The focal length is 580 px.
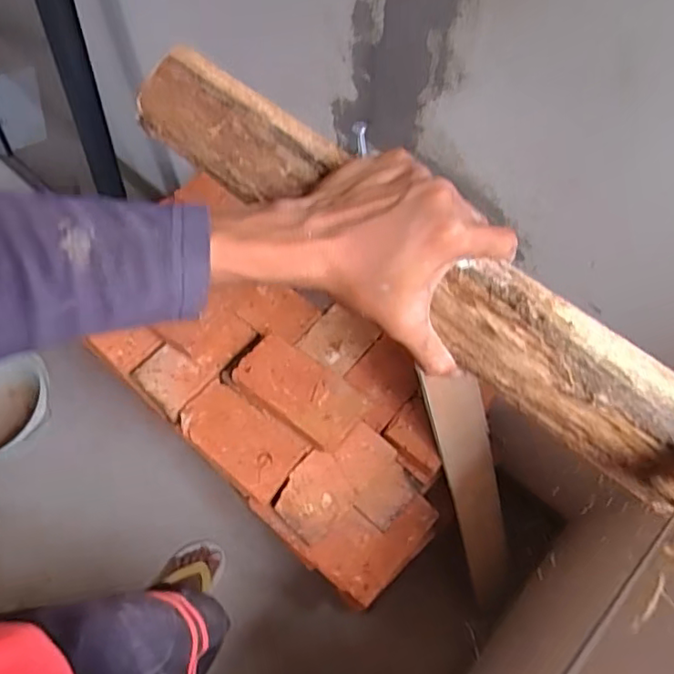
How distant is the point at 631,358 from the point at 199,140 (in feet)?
0.943

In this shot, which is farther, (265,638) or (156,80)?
(265,638)

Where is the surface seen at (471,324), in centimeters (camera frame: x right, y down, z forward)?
(7.4, -0.7, 32.1)

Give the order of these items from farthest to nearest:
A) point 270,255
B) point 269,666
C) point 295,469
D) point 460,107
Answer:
point 269,666 > point 295,469 > point 460,107 > point 270,255

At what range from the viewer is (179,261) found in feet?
0.961

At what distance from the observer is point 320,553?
0.880m

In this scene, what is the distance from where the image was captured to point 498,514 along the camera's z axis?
1.082 m

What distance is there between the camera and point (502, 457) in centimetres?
112.4

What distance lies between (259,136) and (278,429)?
1.995 feet

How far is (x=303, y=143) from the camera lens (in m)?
0.360

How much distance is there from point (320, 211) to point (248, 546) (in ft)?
3.374

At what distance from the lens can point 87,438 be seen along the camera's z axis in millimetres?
1271

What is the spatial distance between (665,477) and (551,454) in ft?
2.776

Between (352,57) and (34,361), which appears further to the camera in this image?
(34,361)

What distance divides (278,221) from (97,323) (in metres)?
0.110

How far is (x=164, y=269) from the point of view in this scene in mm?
292

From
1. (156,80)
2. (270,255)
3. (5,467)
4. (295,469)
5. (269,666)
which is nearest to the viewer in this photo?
(270,255)

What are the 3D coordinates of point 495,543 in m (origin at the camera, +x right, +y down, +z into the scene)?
(0.296, 0.386, 1.090)

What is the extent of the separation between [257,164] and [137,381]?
0.646 metres

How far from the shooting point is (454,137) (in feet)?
2.162

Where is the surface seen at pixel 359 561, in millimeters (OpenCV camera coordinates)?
(34, 339, 881)

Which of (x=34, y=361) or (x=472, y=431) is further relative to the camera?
(x=34, y=361)

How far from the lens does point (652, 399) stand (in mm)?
292
